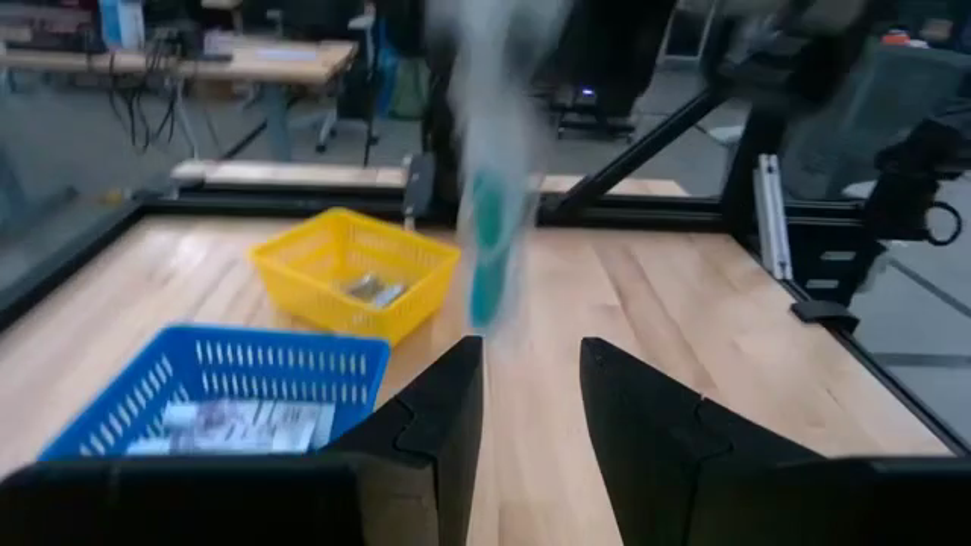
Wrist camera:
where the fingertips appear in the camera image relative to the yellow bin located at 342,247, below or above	below
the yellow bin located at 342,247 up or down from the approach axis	down
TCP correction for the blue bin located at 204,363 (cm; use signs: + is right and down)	[-20.6, 11.3]
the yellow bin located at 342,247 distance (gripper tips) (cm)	41.9
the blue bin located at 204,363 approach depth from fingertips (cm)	19.6
